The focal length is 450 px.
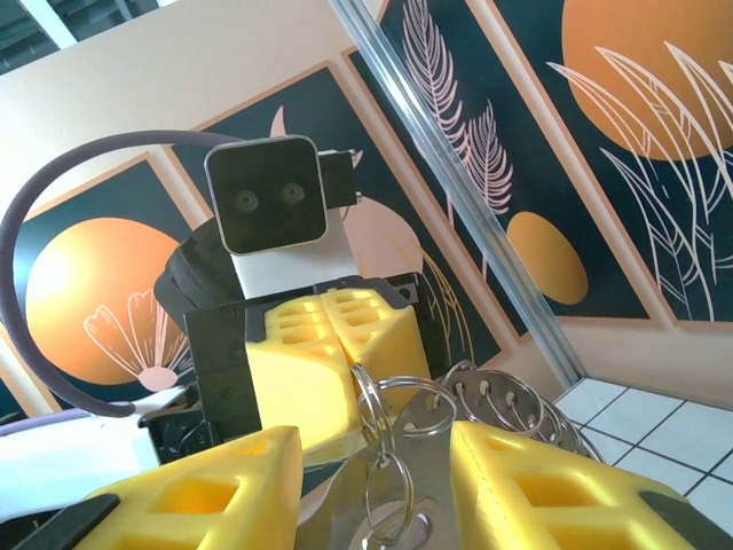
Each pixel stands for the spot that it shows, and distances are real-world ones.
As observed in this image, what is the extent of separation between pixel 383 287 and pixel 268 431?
90 mm

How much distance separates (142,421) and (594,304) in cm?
66.0

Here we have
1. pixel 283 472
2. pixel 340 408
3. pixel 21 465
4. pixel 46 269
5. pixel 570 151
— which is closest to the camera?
pixel 283 472

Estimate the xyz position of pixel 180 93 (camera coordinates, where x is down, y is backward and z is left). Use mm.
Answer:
(-308, -743, 307)

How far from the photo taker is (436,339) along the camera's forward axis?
0.195 m

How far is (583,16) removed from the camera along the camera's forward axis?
46.0 centimetres

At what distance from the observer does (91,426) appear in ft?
0.966

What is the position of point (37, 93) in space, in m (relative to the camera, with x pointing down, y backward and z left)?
(-0.287, -0.691, 0.507)

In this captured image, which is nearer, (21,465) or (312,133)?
(21,465)

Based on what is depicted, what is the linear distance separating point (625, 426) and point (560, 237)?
28.5cm

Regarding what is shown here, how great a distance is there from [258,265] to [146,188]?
0.632m

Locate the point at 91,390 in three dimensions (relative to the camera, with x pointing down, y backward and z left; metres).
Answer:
(0.170, -0.692, 0.424)

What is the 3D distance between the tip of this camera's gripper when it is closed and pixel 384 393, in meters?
0.021

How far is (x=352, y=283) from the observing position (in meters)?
0.180

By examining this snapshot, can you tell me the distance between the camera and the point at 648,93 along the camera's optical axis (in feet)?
1.463

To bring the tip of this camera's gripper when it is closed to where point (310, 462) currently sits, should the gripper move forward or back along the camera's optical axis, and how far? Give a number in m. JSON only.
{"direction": "forward", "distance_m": 0.021}

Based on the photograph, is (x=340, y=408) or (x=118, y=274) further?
(x=118, y=274)

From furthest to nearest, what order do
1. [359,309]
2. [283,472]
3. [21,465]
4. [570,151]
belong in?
[570,151] > [21,465] > [359,309] > [283,472]

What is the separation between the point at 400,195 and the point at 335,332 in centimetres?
71.1

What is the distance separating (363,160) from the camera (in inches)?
31.85

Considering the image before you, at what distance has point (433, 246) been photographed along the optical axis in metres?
0.827

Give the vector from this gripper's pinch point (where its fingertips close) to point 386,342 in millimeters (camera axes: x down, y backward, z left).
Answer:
(-18, -29, -3)

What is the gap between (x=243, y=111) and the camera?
0.766m

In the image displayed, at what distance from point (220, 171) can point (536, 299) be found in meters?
0.762

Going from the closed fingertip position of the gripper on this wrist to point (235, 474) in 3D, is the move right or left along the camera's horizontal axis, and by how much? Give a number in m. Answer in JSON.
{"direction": "left", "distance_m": 0.022}

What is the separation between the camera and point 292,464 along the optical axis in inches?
3.33

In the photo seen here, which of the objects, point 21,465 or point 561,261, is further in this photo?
point 561,261
